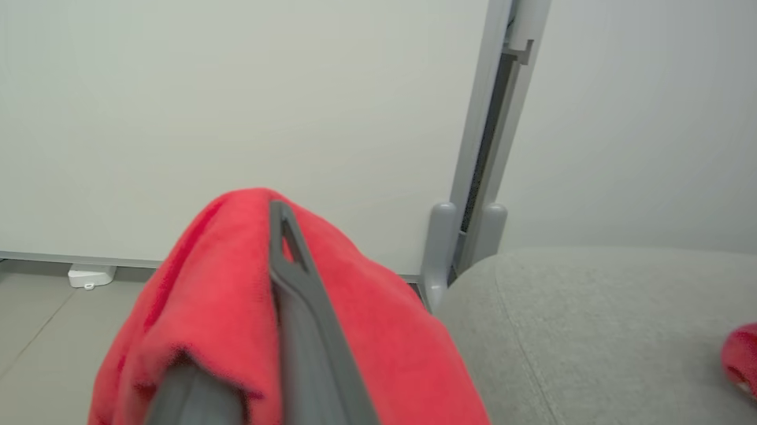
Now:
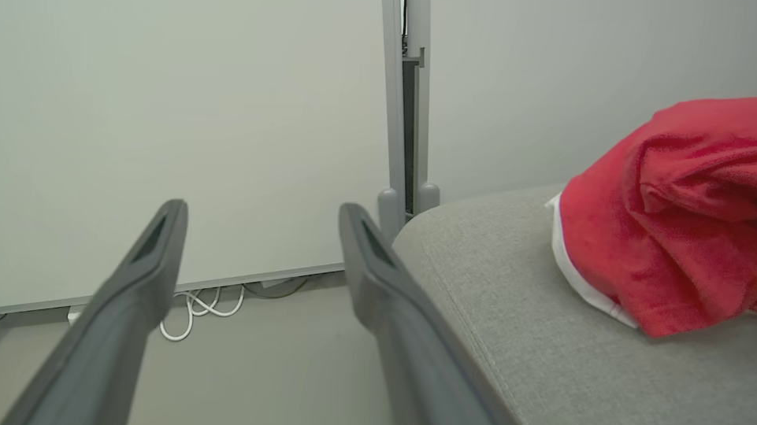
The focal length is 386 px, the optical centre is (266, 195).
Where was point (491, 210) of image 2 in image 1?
[604, 277]
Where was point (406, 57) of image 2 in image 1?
[507, 49]
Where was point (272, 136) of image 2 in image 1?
[323, 119]
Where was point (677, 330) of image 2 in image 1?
out of view
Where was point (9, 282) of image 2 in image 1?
[12, 228]
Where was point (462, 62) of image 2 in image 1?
[575, 67]
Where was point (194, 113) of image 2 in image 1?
[236, 78]
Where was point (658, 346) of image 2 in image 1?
out of view
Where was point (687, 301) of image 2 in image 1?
out of view
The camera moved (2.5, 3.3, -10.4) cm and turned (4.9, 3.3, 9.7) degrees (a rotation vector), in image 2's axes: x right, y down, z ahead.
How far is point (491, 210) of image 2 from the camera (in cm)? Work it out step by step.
In image 1: (604, 277)
Lens distortion: too large to triangulate
Depth ≈ 43.3 cm
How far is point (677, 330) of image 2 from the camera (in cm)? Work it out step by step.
In image 1: out of view, so can't triangulate
Depth ≈ 22.7 cm
